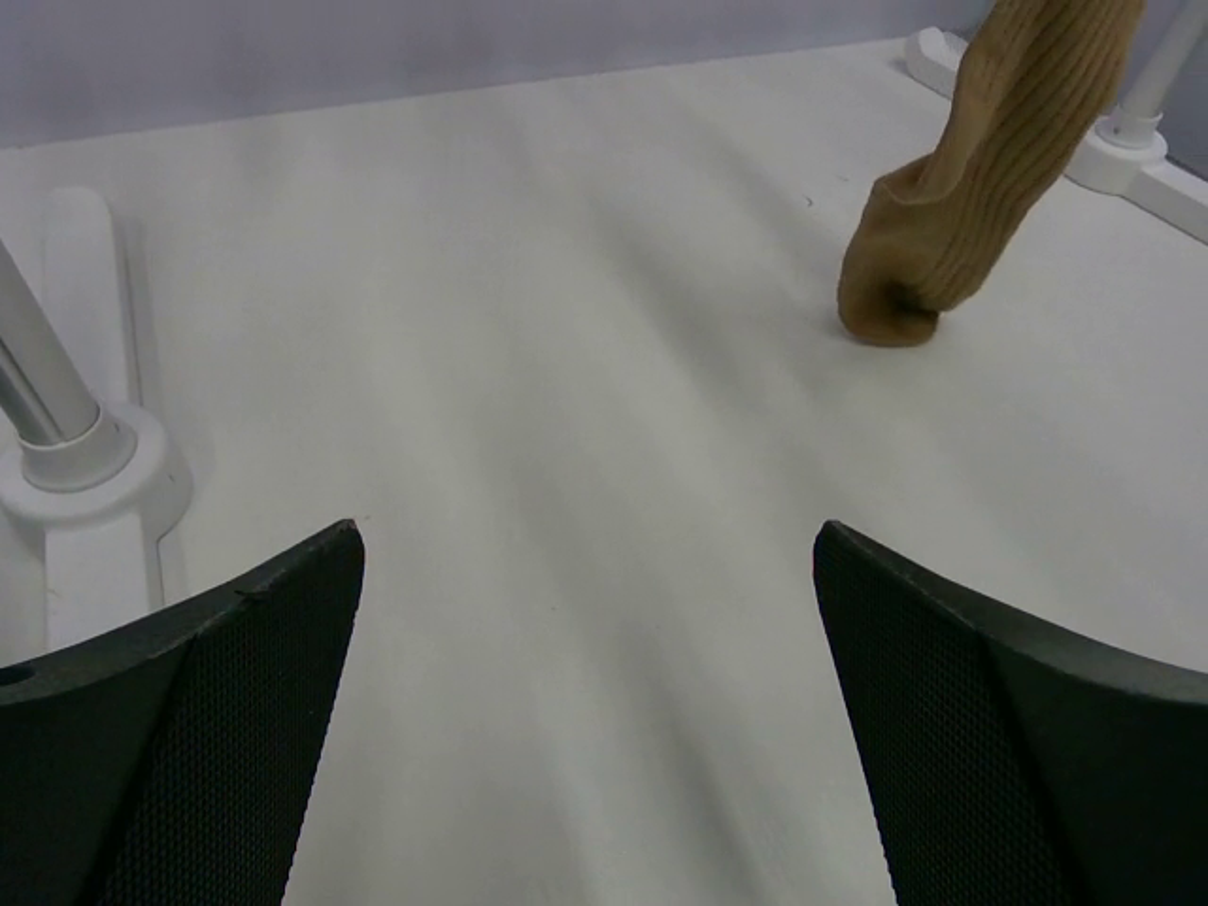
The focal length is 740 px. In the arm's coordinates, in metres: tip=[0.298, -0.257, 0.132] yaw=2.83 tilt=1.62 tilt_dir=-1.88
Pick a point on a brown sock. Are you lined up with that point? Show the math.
Brown sock: pixel (1042, 67)
Where the gripper would land if lowered straight down: (569, 762)
Gap right in the image ≈ 0.139 m
Gap up in the image ≈ 0.157 m
Image right, in the arm's axes = (cos(yaw), sin(yaw)) = (cos(2.83), sin(2.83)) = (-0.952, 0.307)
Image up, in the arm's axes = (-sin(yaw), cos(yaw)) = (-0.307, -0.952)
Move = gap right × image right + gap up × image up = 0.139 × (-0.952, 0.307) + 0.157 × (-0.307, -0.952) = (-0.181, -0.107) m
New position = tip + move = (0.298, -0.257) + (-0.181, -0.107) = (0.117, -0.364) m
Length of the move = √((-0.181)² + (-0.107)²) = 0.210 m
Lined up (within 0.02 m)? 0.210 ≥ 0.02, so no
